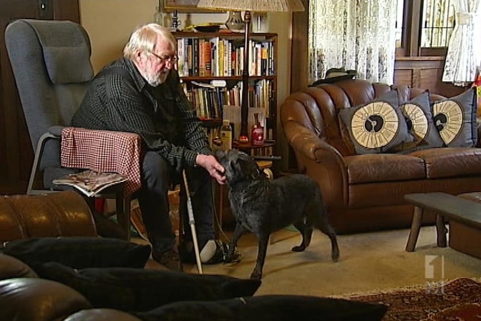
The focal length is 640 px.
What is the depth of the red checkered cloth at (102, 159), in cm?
277.7
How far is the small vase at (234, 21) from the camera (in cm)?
419.1
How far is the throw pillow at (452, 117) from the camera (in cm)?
423.8
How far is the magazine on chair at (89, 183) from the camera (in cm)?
268.0
